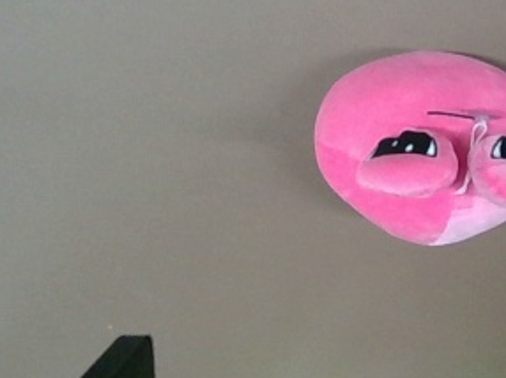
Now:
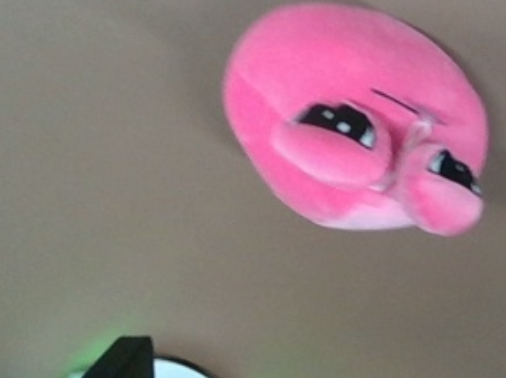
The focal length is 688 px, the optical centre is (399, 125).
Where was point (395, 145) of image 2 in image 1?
[459, 148]
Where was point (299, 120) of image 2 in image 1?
[372, 156]
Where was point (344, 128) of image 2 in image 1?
[409, 148]
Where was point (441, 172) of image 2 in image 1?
[503, 155]
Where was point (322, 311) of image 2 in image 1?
[478, 331]
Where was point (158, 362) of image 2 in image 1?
out of view
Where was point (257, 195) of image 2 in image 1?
[382, 245]
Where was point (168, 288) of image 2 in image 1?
[340, 354]
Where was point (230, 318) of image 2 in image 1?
[401, 364]
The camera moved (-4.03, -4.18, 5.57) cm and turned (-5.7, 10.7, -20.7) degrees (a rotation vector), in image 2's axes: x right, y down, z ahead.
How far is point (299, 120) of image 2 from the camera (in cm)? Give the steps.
Same point in image 1: (372, 156)
Lens distortion: small
With the camera's turn undone = (372, 156) rotated by (5.7, -10.7, 20.7) degrees = (246, 53)
Shift in y = 53 − 120 = -67 px
Pixels from centre = 53 − 125 = -72 px
Depth = (focal length × move down − pixels from centre × move ahead) / shift = (688 × (-4.18) − (-72) × 5.57) / (-67) = (-2875.84 − (-401.04)) / (-67) = -2474.8 / (-67) = 36.9 cm
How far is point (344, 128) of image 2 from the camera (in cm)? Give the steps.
Same point in image 1: (409, 148)
Lens distortion: small
With the camera's turn undone = (409, 148) rotated by (5.7, -10.7, 20.7) degrees = (285, 59)
Shift in y = 59 − 128 = -69 px
Pixels from centre = 59 − 125 = -66 px
Depth = (focal length × move down − pixels from centre × move ahead) / shift = (688 × (-4.18) − (-66) × 5.57) / (-69) = (-2875.84 − (-367.62)) / (-69) = -2508.22 / (-69) = 36.4 cm
